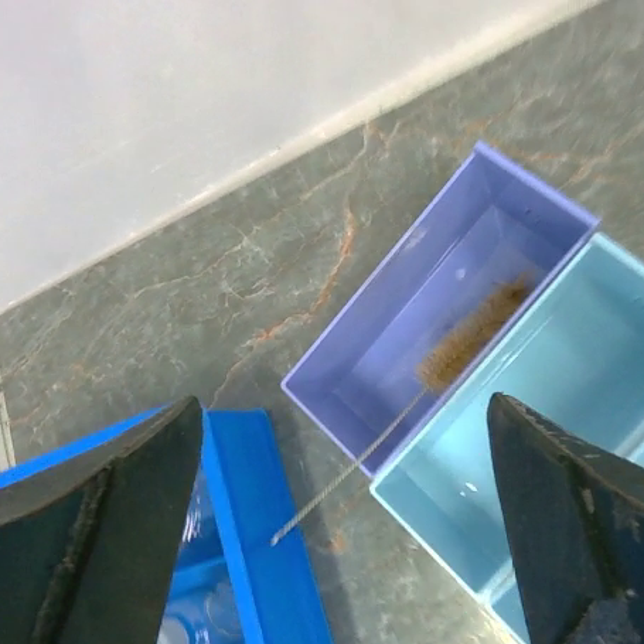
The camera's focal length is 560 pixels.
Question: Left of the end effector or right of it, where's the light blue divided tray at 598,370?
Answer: right

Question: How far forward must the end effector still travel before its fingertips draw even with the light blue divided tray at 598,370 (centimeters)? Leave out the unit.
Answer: 10.7

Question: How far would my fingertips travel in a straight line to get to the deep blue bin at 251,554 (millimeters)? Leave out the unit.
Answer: 184

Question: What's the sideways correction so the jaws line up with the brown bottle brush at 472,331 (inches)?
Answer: right by 3.0

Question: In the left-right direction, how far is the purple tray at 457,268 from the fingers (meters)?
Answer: right by 0.070

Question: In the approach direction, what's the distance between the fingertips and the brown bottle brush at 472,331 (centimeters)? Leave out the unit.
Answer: 14.3

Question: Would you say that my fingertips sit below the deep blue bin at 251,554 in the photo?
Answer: no

